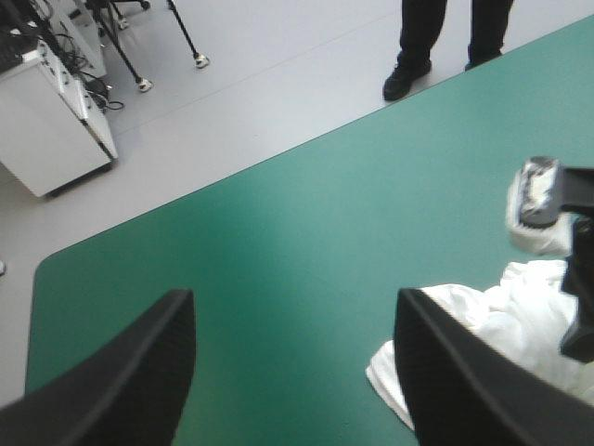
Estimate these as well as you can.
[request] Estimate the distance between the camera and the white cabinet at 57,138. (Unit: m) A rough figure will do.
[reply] 2.0
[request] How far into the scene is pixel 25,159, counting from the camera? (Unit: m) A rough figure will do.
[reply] 2.0
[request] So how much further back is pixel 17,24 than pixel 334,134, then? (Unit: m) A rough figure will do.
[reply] 1.2
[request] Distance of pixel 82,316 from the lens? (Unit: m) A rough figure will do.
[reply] 0.6
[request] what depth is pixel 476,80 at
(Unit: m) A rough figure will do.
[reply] 0.8
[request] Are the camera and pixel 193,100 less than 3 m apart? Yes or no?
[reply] Yes.
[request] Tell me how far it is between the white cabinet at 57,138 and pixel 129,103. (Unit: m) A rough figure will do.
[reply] 0.6
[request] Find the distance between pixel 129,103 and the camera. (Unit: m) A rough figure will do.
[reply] 2.6
